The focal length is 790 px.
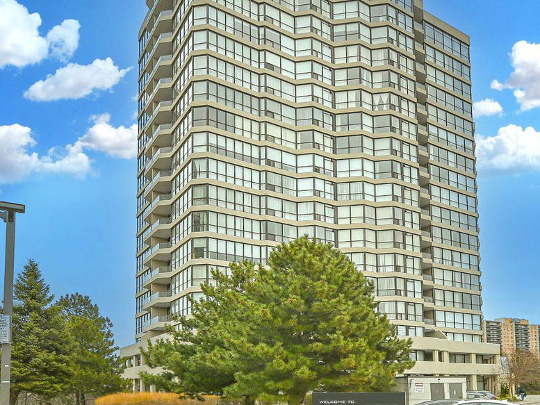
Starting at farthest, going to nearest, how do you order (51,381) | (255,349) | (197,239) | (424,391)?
(197,239) > (424,391) > (51,381) > (255,349)

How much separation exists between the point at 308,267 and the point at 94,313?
5358 cm

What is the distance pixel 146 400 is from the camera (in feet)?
161

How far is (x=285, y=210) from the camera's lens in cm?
7933

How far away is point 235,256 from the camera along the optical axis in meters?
73.1

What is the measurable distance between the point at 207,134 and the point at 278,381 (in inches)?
1958

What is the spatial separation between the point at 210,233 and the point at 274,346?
44.7 metres

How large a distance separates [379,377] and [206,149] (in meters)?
48.6

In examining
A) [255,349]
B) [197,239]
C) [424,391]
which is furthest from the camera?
[197,239]

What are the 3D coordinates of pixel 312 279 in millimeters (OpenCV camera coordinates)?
(1527, 2757, 28153)

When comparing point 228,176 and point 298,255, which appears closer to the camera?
point 298,255

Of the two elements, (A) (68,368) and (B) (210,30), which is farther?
(B) (210,30)

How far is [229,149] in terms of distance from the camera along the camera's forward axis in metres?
75.8

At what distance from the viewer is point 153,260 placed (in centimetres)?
7960

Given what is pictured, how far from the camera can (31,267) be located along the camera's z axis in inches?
1804

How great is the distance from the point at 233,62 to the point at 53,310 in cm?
3953

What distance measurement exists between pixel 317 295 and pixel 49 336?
22.7 metres

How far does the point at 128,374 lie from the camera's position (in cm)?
8026

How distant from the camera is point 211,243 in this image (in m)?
71.6

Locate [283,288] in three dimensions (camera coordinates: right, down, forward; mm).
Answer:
(483, 3034, 27843)

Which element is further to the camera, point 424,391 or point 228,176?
point 228,176

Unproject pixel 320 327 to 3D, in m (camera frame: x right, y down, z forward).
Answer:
(1.73, 4.30, 27.03)

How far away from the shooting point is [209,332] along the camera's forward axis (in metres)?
35.8
